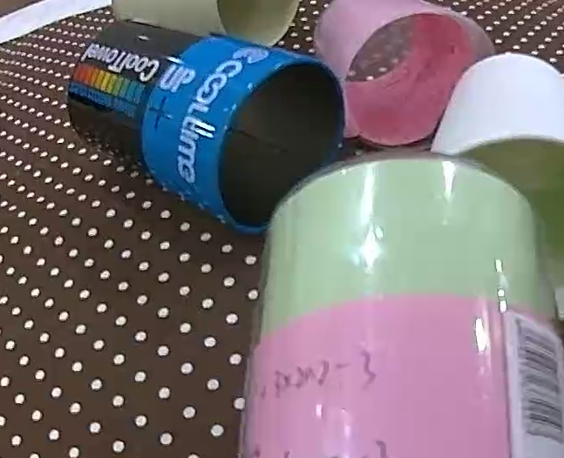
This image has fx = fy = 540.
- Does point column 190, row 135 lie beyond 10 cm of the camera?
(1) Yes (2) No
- 1
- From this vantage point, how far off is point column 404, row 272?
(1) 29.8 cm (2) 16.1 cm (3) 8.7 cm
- 3
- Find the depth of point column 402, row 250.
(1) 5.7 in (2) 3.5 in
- 2
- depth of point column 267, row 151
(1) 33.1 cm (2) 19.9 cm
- 2
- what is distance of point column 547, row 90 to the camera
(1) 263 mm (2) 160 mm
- 2
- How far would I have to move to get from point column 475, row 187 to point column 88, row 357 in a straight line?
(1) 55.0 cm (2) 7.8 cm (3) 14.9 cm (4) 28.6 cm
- 3
